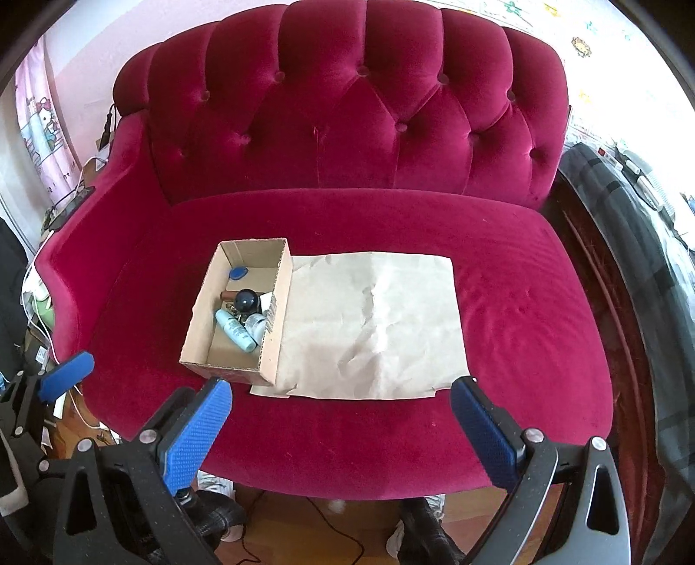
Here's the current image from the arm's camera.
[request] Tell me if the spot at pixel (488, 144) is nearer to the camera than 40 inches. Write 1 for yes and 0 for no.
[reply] 1
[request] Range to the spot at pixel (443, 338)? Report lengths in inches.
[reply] 14.7
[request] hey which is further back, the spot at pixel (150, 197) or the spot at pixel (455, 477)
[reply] spot at pixel (150, 197)
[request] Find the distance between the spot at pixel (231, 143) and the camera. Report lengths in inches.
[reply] 20.1
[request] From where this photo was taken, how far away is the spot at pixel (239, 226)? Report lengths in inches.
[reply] 20.2
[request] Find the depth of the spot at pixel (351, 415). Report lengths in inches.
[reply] 12.7
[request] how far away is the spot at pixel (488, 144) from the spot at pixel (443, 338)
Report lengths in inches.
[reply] 18.7
